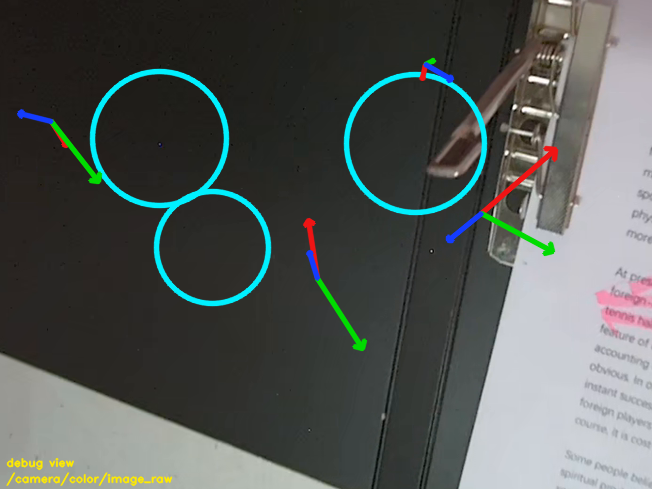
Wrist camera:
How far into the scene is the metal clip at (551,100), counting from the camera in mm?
191 millimetres
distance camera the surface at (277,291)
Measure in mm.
259 millimetres
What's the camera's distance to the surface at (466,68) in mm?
204 millimetres
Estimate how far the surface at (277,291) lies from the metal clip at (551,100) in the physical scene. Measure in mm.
126 millimetres
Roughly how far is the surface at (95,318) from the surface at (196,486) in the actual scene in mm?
79 millimetres
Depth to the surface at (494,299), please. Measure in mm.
217 millimetres
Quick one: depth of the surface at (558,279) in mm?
204 millimetres
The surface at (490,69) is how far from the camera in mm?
200 millimetres
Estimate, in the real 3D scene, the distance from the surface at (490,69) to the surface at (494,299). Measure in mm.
74 millimetres
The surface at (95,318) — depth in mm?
307 millimetres
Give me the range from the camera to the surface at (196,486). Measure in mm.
302 millimetres
